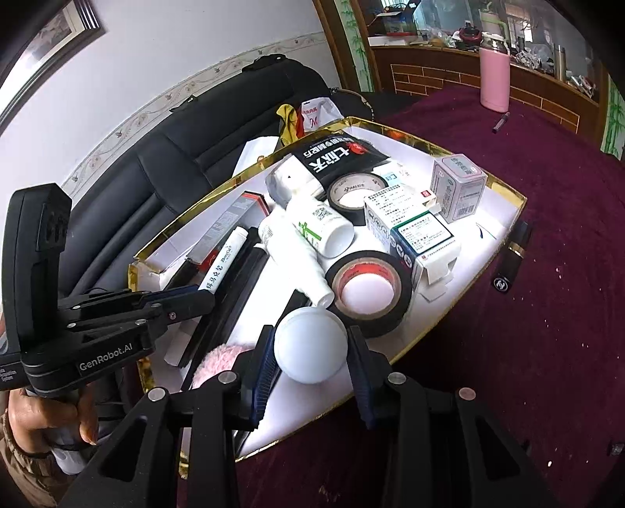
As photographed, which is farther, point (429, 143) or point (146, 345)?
point (429, 143)

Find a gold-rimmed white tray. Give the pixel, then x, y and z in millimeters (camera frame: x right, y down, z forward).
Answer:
(504, 195), at (158, -60, 140)

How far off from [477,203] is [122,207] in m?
1.038

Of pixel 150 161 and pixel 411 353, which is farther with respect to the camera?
pixel 150 161

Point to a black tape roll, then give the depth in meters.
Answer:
(369, 289), 0.162 meters

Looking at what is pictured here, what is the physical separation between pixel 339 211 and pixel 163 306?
156mm

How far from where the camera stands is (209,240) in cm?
20.8

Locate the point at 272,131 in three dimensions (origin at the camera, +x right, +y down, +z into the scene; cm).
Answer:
(-16.9, -63.0, 95.5)

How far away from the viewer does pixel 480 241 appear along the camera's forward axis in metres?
0.159

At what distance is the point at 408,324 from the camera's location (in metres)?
0.147

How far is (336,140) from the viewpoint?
0.229m

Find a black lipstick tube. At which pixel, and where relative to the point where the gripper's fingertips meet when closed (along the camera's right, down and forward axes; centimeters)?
(513,254), offset (15.8, -4.8, 0.6)

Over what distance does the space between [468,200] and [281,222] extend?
157mm

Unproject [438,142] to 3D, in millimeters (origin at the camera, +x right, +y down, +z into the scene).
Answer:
(175, -171, 257)

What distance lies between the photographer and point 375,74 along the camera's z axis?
3.209ft

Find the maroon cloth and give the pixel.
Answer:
(547,332)

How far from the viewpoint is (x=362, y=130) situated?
249 mm

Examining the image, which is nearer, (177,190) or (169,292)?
(169,292)

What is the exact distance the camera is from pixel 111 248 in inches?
27.99

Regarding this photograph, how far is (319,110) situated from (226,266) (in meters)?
0.975

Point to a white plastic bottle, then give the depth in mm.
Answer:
(310, 346), 90 mm

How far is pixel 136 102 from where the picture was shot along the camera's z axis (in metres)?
0.680
